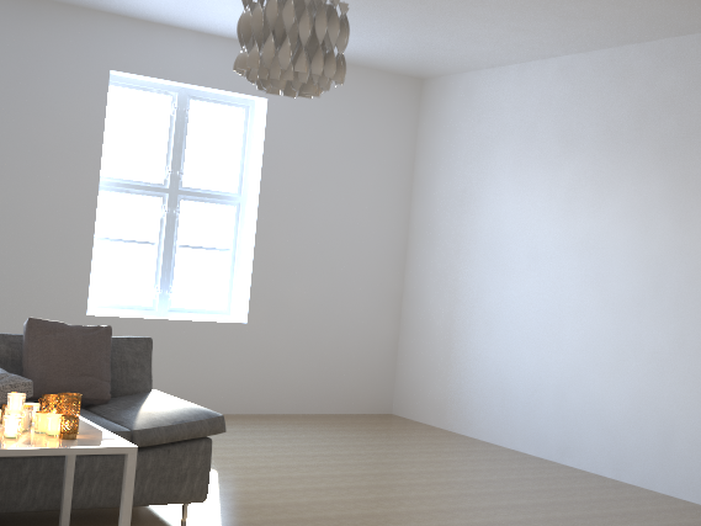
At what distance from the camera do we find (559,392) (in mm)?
7282

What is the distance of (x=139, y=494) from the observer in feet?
15.6

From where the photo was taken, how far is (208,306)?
8.50m

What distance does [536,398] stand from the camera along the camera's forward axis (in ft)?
24.6

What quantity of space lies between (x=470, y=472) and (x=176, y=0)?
352 centimetres

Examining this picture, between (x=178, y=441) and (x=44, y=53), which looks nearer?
(x=178, y=441)

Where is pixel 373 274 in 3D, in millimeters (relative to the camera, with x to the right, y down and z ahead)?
(194, 90, 8919)

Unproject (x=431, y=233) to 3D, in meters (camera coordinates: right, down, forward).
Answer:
(0.66, -0.24, 8.77)

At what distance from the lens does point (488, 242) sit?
8.11 m

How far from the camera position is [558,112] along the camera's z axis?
7517 mm

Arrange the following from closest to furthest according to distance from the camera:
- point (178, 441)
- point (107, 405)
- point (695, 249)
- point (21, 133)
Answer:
point (178, 441) → point (107, 405) → point (695, 249) → point (21, 133)

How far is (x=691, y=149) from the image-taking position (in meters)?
6.42

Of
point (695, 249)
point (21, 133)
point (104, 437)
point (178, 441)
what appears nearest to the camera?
point (104, 437)

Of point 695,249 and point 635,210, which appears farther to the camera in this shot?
point 635,210

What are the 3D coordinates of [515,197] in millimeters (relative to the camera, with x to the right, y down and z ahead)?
(1199, -475, 7864)

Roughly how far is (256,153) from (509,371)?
2.56 meters

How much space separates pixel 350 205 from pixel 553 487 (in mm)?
3234

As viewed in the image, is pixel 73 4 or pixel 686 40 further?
pixel 73 4

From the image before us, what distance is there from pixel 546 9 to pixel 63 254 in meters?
3.68

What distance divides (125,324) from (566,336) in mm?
3105

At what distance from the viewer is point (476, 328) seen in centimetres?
816

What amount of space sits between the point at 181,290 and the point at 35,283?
1.15 m

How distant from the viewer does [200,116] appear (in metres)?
8.40
